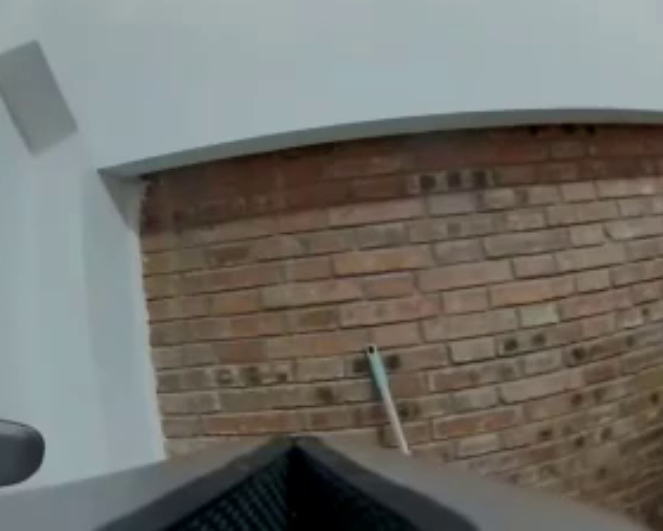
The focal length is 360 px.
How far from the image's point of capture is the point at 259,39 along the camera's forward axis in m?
0.687

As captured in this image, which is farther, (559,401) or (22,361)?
(559,401)

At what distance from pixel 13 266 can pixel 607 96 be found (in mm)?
1355

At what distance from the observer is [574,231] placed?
0.827 metres

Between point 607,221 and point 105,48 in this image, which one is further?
point 607,221

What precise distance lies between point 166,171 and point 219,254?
0.266 meters

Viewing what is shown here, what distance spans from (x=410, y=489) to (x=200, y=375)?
0.830 meters

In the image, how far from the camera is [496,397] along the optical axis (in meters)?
0.797

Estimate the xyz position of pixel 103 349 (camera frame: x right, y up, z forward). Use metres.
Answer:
(-0.475, -0.181, 0.654)

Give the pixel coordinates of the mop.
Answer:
(382, 387)

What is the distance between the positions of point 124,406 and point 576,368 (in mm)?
1072

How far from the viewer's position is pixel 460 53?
2.297 ft

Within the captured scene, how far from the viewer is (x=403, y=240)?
2.720 feet

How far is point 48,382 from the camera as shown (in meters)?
0.572

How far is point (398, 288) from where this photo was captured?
32.29 inches

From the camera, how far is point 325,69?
2.269 feet

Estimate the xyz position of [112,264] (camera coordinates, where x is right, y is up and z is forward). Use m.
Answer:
(-0.494, 0.000, 0.722)
